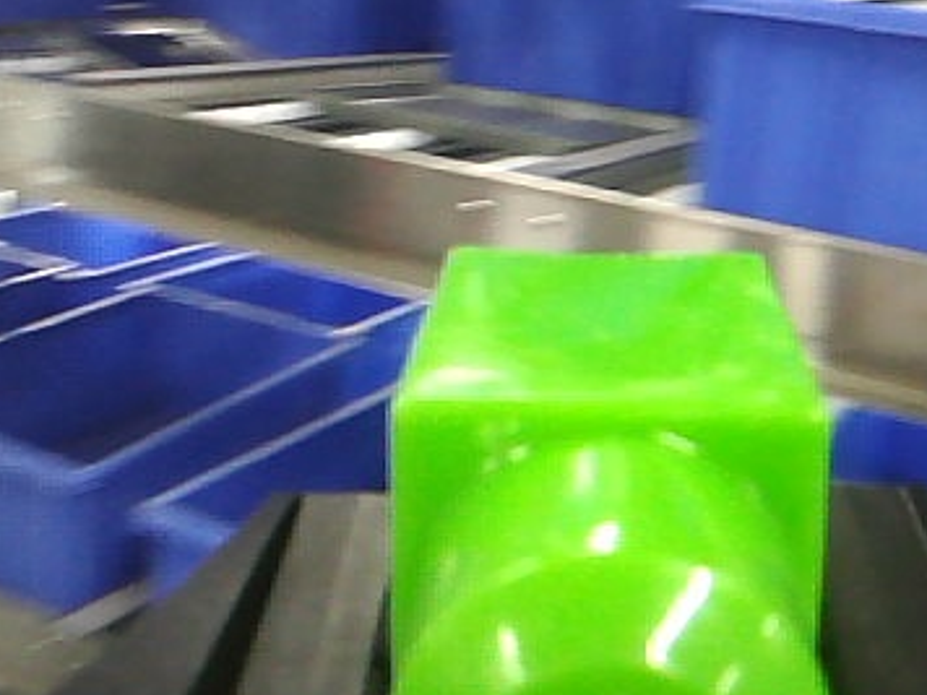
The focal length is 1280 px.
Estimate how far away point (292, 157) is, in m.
1.005
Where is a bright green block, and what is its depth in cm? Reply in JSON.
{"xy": [613, 550], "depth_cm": 8.6}
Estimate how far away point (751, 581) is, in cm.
8.7
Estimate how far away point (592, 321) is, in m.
0.109
